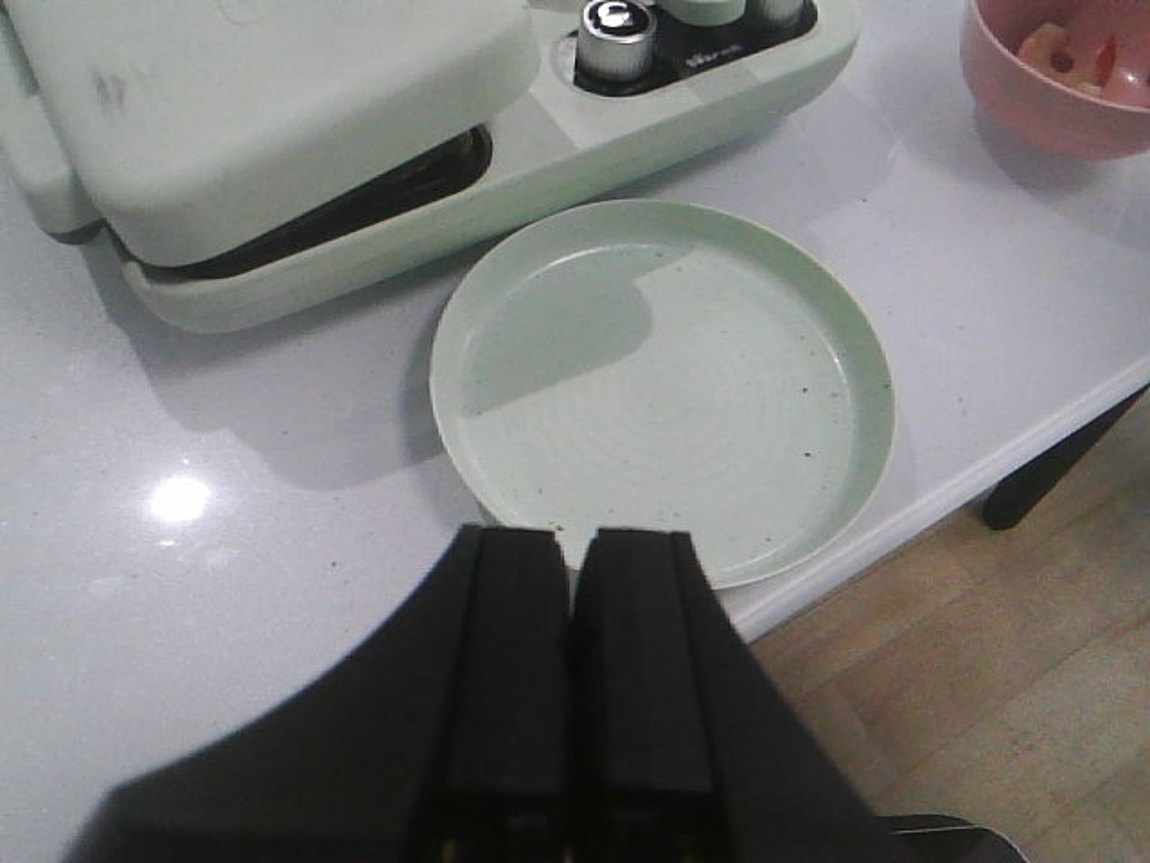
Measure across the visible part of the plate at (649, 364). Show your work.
Actual size ~ 18.4 cm
Edges: (431, 358), (894, 422)
Size in pixels = sqrt((894 - 431)**2 + (422 - 358)**2) = 467 px
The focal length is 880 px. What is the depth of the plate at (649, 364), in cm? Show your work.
Depth = focal length * actual size / size in pixels = 880 * 18.4 / 467 = 34.7 cm
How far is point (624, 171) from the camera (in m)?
0.387
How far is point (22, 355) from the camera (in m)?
0.361
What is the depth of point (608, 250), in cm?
40.0
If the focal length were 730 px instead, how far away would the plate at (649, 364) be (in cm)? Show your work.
Depth = focal length * actual size / size in pixels = 730 * 18.4 / 467 = 28.8 cm
